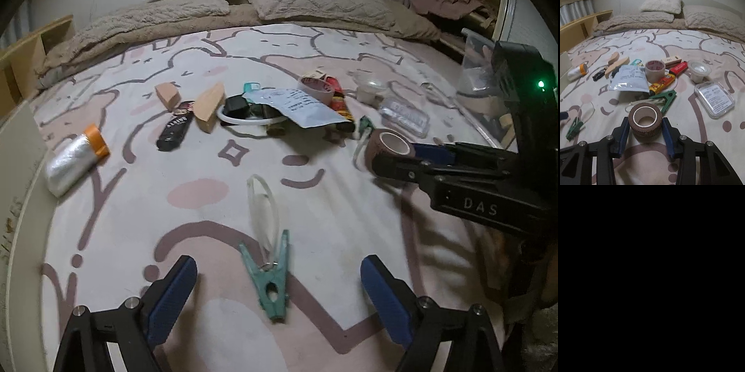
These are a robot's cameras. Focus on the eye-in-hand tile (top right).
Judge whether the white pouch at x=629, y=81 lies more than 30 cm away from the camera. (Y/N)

N

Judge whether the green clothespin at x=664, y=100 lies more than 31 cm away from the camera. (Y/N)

N

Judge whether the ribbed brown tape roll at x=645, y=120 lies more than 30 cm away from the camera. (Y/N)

N

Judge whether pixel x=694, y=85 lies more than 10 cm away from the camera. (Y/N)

Y

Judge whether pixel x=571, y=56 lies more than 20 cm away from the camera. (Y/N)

Y

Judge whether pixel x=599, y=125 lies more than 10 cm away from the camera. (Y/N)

Y

